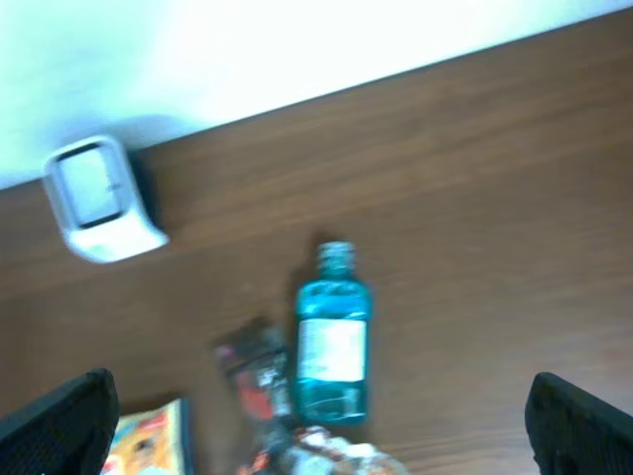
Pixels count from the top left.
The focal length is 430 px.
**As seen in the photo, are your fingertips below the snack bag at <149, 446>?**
No.

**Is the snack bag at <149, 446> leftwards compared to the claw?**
yes

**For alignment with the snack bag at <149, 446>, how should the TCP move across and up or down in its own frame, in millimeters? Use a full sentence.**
To center the snack bag at <149, 446> on the tool axis, the gripper moves 174 mm left and 300 mm down.

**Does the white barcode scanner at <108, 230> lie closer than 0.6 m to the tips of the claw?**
yes

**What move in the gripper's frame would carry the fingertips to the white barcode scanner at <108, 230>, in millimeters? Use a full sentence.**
The fingertips will meet the white barcode scanner at <108, 230> after a gripper-frame move of 232 mm left, 115 mm down and 350 mm forward.

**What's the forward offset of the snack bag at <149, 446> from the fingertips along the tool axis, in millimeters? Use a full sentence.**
Along the gripper's pointing direction, the snack bag at <149, 446> lies ahead of the fingertips by 229 mm.

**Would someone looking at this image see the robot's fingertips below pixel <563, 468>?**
No.

